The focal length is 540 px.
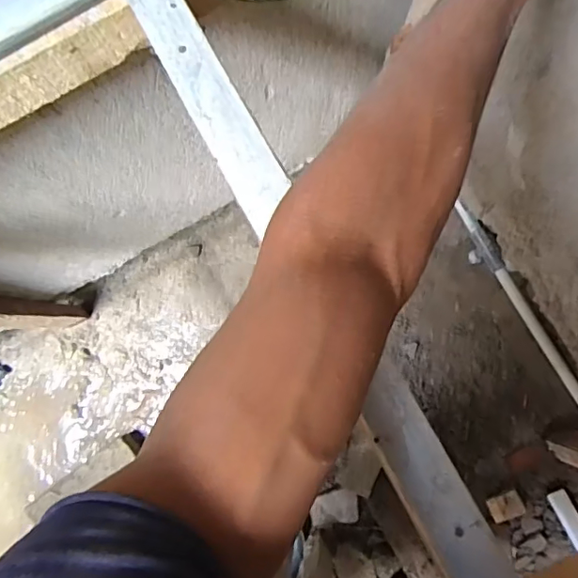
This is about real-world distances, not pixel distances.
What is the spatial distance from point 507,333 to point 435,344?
156 mm

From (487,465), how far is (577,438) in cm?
18.3

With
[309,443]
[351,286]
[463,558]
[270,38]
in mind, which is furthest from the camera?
[270,38]

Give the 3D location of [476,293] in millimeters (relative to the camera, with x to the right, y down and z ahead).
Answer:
(411, 10, 1211)

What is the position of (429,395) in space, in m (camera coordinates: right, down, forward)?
(0.303, 0.231, 1.190)

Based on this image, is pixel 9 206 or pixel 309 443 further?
pixel 9 206

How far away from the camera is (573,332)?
0.924 meters

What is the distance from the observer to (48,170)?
2.162 feet

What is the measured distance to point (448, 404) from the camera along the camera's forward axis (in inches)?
46.61

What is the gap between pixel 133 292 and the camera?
130.2cm

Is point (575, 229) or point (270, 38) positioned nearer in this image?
point (270, 38)

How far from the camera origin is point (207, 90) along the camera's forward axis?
374mm

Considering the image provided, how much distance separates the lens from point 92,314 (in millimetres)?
1318

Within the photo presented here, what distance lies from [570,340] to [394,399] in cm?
72.7

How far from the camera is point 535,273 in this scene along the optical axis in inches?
36.49

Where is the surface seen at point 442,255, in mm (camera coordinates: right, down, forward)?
(338, -75, 1215)

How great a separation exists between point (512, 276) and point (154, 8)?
2.884 ft

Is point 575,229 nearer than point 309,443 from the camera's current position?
No

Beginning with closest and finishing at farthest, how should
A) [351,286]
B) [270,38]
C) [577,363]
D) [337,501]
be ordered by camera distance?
[351,286] → [270,38] → [577,363] → [337,501]

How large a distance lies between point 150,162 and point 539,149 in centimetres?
53.3

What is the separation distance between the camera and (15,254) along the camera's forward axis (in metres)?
0.847

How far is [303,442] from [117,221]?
0.774 meters

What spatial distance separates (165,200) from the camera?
3.094ft
